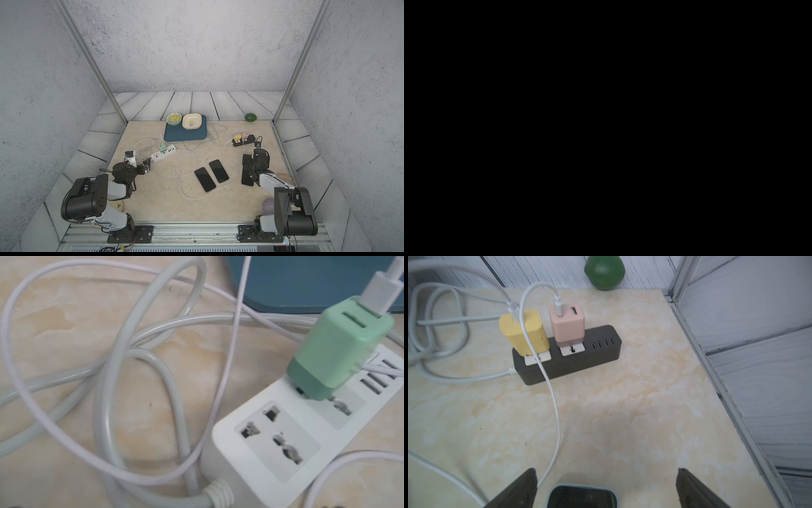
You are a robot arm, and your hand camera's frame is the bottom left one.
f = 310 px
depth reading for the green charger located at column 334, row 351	159 millimeters
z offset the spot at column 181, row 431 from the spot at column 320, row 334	26 millimeters
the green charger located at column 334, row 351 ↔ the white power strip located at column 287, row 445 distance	50 millimeters
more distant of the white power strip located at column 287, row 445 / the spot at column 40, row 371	the spot at column 40, row 371
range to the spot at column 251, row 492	149 millimeters
